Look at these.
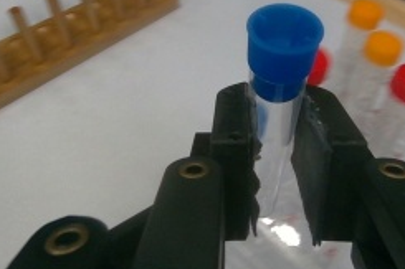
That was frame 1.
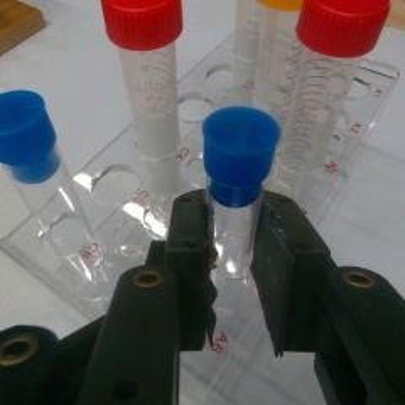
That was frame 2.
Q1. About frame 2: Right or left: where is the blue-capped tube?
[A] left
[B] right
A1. A

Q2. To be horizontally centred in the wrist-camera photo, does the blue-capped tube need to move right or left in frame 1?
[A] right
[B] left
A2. B

